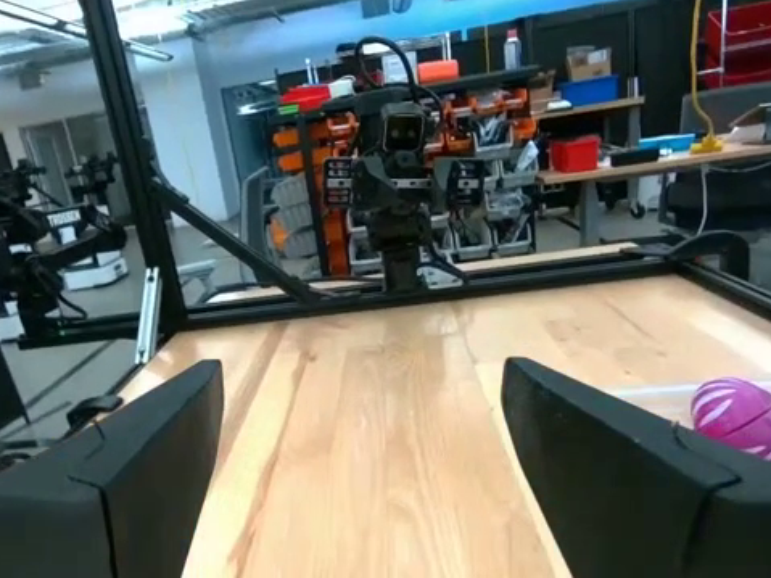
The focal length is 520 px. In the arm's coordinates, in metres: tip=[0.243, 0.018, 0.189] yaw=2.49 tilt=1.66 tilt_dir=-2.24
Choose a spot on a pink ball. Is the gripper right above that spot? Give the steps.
Pink ball: pixel (739, 416)
Where the gripper would land: below the image
Error right in the image ≈ 0.221 m
Error up in the image ≈ 0.176 m
Image right, in the arm's axes = (cos(yaw), sin(yaw)) = (cos(2.49), sin(2.49)) = (-0.795, 0.606)
Image up, in the arm's axes = (-sin(yaw), cos(yaw)) = (-0.606, -0.795)
Move = error right × image right + error up × image up = 0.221 × (-0.795, 0.606) + 0.176 × (-0.606, -0.795) = (-0.282, -0.006) m
Goal = tip + move = (0.243, 0.018) + (-0.282, -0.006) = (-0.039, 0.012) m
Distance to move = √((-0.282)² + (-0.006)²) = 0.282 m
Lined up (within 0.02 m)? 0.282 ≥ 0.02, so no
